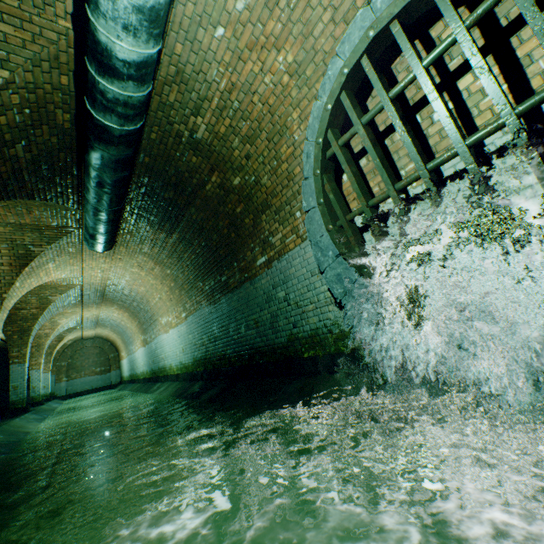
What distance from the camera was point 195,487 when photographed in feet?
7.47

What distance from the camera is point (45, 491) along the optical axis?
106 inches

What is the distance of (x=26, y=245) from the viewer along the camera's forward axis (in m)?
6.80

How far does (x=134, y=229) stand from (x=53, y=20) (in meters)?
4.98

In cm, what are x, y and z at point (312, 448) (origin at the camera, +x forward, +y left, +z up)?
(221, -33, -143)

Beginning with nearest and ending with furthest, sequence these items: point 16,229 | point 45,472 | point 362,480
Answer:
point 362,480
point 45,472
point 16,229

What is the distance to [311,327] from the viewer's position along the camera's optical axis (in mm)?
4039

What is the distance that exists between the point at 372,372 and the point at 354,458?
4.07 ft

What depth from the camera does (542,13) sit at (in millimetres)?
1935

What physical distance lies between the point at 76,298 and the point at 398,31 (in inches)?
572

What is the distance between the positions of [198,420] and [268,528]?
9.66ft

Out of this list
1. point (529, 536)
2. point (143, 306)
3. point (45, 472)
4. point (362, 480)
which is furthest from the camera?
point (143, 306)

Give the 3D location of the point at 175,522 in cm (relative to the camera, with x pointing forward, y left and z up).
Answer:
(183, 65, -169)

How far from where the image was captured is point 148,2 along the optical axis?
2.25 meters

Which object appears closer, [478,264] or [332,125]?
[478,264]

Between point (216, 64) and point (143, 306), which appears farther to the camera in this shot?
point (143, 306)

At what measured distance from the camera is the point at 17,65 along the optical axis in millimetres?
3152

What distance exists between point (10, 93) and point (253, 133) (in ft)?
10.0

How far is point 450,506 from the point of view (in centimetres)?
125

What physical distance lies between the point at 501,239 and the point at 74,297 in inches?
576

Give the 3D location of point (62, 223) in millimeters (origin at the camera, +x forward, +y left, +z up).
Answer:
(6680, 5145, 1179)

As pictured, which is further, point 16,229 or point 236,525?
point 16,229

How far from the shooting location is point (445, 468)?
59.9 inches
